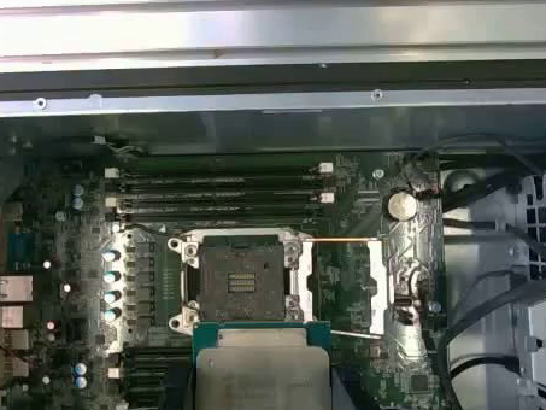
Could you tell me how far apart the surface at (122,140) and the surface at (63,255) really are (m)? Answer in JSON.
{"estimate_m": 0.096}
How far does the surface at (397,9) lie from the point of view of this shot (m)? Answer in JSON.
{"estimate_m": 0.384}
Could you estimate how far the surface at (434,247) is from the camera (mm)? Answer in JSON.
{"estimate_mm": 347}
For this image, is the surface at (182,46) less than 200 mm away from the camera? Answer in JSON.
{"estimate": false}
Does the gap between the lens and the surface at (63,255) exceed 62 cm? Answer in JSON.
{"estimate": false}
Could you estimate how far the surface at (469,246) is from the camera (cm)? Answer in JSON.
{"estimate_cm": 36.3}
